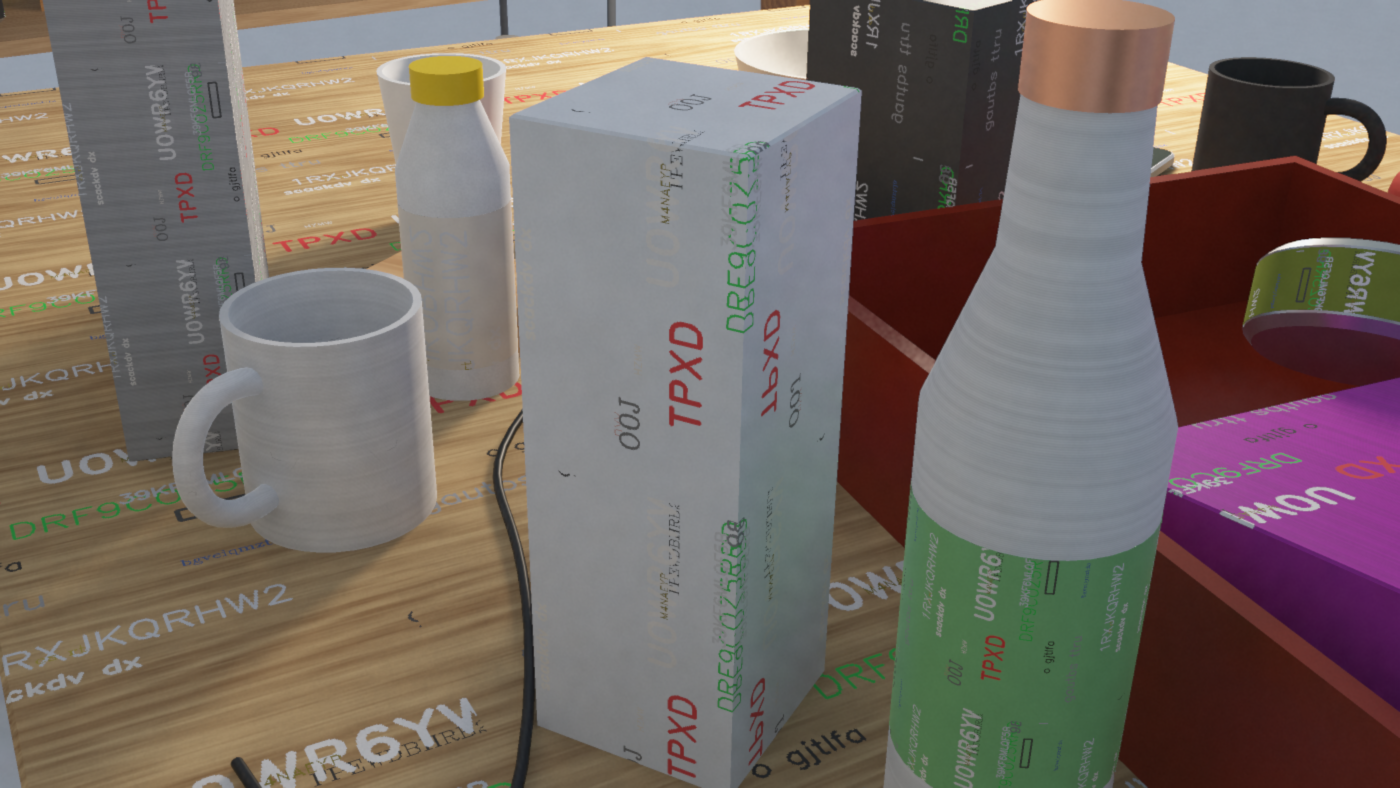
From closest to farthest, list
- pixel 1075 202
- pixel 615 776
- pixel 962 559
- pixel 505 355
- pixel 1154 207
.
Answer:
1. pixel 1075 202
2. pixel 962 559
3. pixel 615 776
4. pixel 505 355
5. pixel 1154 207

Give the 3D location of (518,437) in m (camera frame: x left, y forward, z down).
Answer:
(0.076, 0.618, 0.018)

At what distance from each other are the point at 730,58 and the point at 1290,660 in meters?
0.896

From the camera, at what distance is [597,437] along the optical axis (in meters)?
0.394

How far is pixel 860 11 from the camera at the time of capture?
2.320 ft

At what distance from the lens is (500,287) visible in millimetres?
634

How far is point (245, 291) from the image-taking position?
54.2 centimetres

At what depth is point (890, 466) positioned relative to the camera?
0.545m

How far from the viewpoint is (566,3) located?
5045mm

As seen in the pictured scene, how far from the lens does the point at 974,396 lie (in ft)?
1.080

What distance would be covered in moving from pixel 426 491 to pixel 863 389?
0.170 meters

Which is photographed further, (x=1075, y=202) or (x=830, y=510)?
(x=830, y=510)

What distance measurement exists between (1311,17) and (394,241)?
4903mm

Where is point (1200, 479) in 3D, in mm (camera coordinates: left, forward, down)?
(-153, 449, 26)

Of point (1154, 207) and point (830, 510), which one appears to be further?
point (1154, 207)

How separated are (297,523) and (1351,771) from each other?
0.355 m

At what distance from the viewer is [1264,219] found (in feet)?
2.402

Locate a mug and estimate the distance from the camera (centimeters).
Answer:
(1276, 115), 85.2 centimeters
